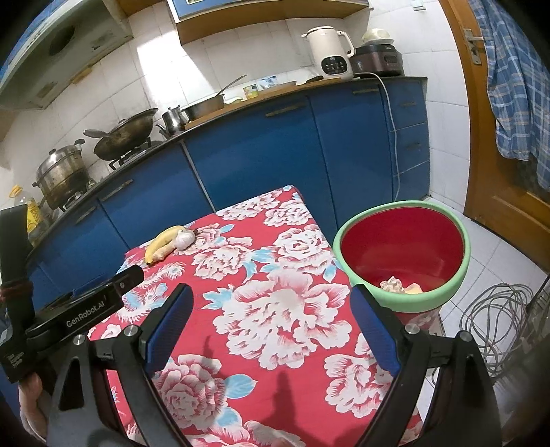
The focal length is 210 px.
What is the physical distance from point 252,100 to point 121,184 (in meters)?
0.526

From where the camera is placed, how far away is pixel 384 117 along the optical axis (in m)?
0.776

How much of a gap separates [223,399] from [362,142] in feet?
3.115

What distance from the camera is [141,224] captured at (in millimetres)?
667

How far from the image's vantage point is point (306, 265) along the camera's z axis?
31.1 centimetres

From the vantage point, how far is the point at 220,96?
78.9 cm

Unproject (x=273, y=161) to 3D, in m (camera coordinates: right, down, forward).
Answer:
(-0.003, -0.236, 0.729)

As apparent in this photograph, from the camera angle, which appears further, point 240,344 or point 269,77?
point 269,77

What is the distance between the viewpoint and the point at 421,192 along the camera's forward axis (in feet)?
3.546

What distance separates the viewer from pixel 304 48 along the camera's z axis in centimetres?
94.9

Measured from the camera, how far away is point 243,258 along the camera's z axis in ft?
1.228

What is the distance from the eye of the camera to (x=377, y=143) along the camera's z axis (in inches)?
32.44

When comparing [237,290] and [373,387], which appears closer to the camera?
[373,387]

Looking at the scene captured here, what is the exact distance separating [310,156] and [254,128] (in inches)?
9.49

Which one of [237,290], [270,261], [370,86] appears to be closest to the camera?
[237,290]

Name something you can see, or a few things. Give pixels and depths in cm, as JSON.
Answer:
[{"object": "banana", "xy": [160, 242], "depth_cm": 49.2}, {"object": "red flowered tablecloth", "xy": [275, 309], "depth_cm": 26.3}, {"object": "garlic bulb", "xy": [185, 238], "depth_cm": 45.9}]

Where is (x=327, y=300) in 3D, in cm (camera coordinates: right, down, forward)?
(6.7, 9.2, 25.0)

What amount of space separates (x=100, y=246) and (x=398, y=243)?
1.000 meters
